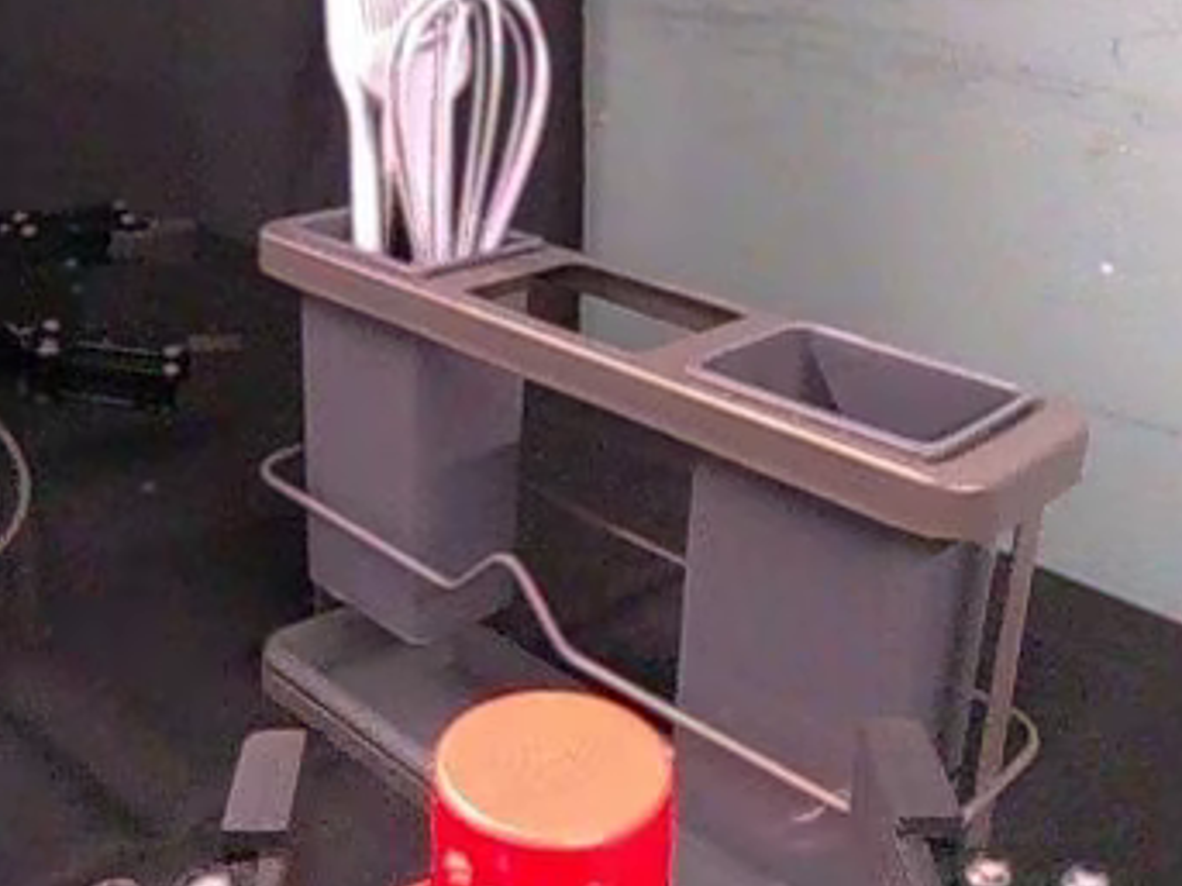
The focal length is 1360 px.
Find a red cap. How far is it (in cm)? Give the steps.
Position in the image: (549, 780)
Edge pixels: (431, 841), (668, 848)
Span in pixels = sqrt((668 - 431)^2 + (848 - 841)^2) = 237 px
Actual span: about 2.7 cm
Distance from the camera = focal length * actual span / span in pixels = 1360 * 2.7 / 237 = 15.5 cm
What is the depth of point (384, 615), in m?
0.414
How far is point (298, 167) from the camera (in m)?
1.030
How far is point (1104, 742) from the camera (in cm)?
44.1
